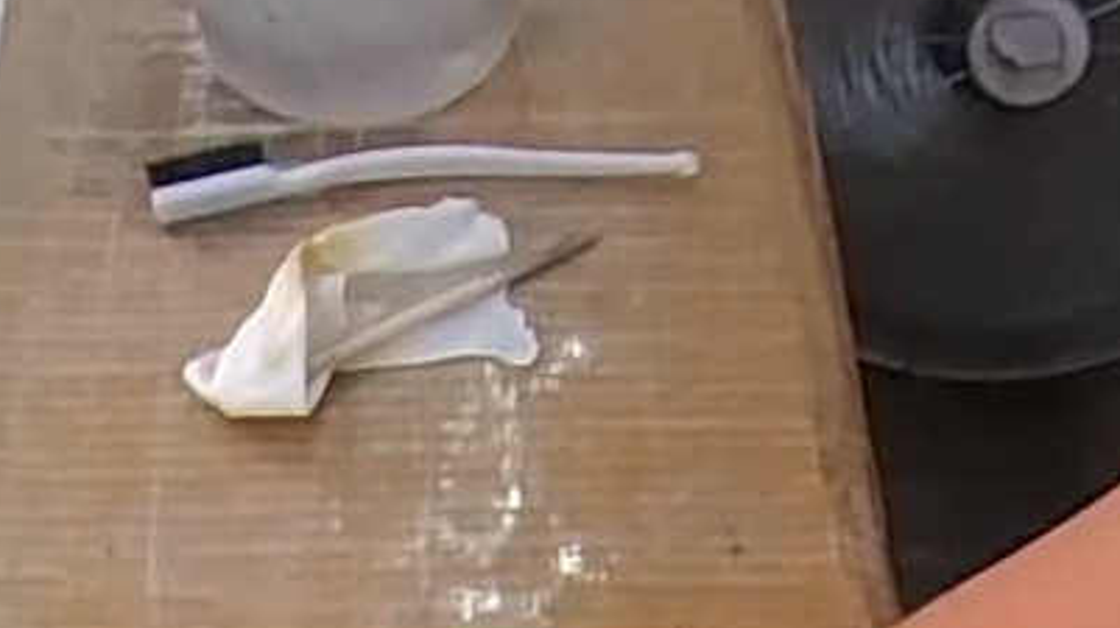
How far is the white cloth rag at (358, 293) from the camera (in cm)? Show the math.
Edges: (185, 385), (520, 308)
Real span ≈ 10.1 cm
Span in pixels = √((520 - 185)² + (385 - 308)²) = 344 px
Focal length ≈ 1740 px
Depth = focal length × real span / span in pixels = 1740 × 10.1 / 344 = 51.1 cm
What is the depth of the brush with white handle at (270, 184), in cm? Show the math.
Edges: (147, 206), (693, 151)
Real span ≈ 17.6 cm
Span in pixels = √((693 - 147)² + (206 - 151)²) = 549 px
Depth = focal length × real span / span in pixels = 1740 × 17.6 / 549 = 55.8 cm
